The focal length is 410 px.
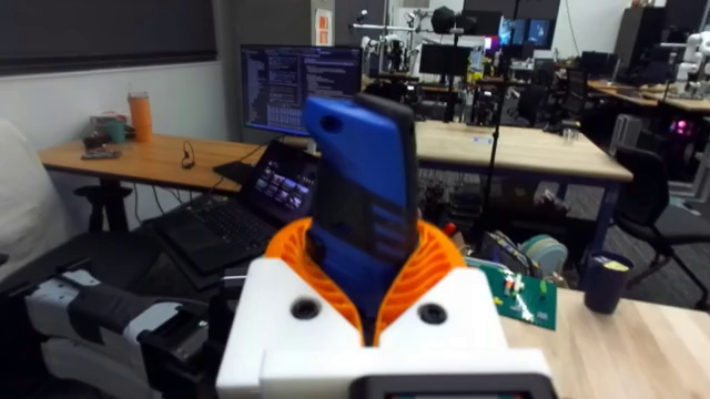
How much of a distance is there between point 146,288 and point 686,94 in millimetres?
6151

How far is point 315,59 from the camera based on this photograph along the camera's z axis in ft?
5.673

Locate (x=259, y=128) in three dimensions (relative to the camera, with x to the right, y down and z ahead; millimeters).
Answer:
(-497, -326, 2002)

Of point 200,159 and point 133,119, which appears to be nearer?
point 200,159

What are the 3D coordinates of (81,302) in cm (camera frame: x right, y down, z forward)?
(-31.8, 12.4, 46.3)

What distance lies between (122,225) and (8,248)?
55.8cm

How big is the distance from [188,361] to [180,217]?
2.827 feet

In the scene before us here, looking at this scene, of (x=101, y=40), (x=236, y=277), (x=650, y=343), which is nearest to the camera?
(x=236, y=277)

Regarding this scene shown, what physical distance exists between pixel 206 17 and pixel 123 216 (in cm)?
210.2

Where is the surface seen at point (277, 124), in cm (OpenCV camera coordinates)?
(-38.9, -33.0, 192.8)

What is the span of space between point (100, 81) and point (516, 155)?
262.4 cm

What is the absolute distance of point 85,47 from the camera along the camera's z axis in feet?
7.925

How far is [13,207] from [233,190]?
938mm

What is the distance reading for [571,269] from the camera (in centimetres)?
245.2

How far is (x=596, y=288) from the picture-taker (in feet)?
2.583

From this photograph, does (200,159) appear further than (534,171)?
No

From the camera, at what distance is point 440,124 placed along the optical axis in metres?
3.356

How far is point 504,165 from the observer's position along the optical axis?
2.360 m

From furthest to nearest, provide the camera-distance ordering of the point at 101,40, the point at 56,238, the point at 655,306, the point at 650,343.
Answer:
the point at 101,40 → the point at 56,238 → the point at 655,306 → the point at 650,343

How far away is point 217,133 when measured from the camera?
382.1 cm

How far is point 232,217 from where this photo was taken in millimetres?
1175

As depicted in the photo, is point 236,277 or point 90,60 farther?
point 90,60

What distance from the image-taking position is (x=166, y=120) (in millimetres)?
3133
